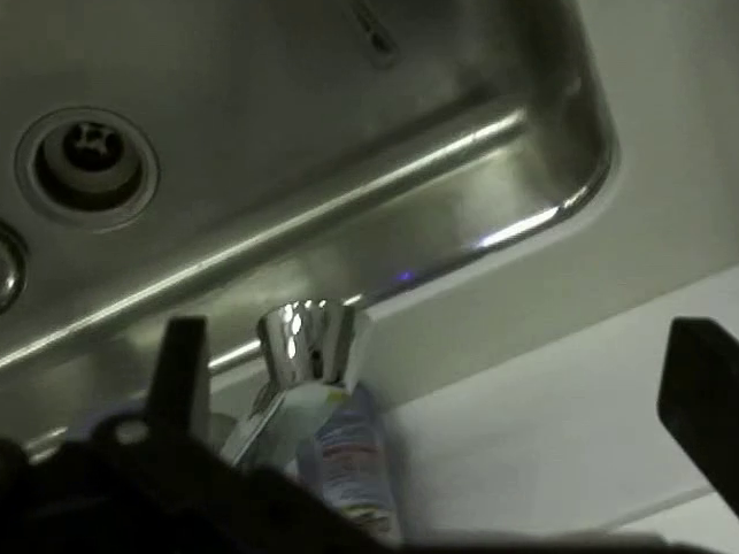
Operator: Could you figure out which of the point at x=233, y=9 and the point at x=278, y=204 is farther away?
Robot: The point at x=278, y=204
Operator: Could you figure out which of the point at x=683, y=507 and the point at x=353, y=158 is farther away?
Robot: The point at x=353, y=158
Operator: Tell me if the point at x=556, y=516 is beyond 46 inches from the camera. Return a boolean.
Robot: False
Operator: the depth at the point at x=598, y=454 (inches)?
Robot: 24.5 inches
